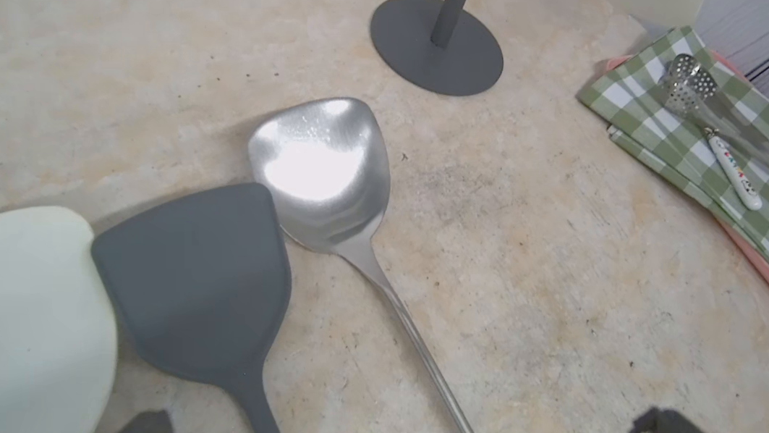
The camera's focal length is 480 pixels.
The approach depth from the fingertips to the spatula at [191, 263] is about 0.140 m.
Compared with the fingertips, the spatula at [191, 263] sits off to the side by 0.106 m left.
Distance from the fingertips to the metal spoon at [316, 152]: 0.236 m.
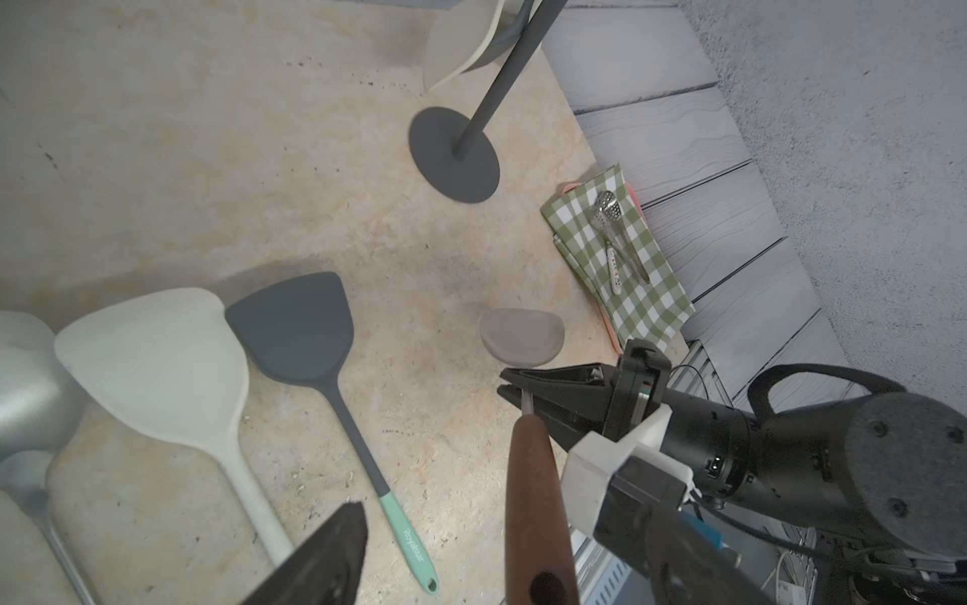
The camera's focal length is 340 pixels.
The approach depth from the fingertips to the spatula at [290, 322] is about 0.203 m.
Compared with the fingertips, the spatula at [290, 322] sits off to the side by 0.181 m left.
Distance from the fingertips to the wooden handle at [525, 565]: 0.018 m.
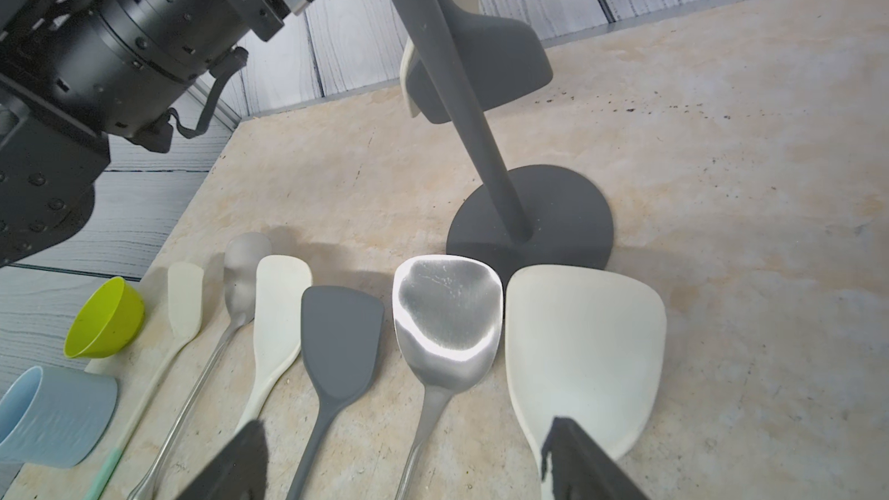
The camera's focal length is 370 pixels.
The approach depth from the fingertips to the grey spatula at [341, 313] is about 0.190 m.
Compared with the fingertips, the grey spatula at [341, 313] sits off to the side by 0.062 m left.
